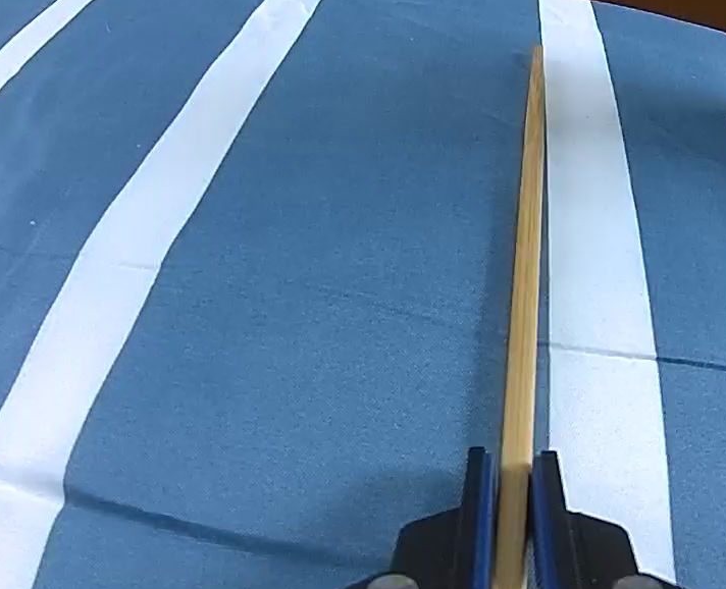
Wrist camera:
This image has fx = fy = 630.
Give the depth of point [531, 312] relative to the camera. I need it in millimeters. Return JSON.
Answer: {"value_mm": 151}
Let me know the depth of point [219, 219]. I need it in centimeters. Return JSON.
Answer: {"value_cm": 17.8}
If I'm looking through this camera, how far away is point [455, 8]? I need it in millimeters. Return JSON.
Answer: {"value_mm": 271}
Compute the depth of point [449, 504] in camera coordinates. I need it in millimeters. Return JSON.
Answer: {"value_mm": 123}
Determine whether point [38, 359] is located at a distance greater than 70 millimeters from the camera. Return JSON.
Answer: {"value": true}
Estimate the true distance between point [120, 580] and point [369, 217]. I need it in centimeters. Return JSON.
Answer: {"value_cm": 11.5}
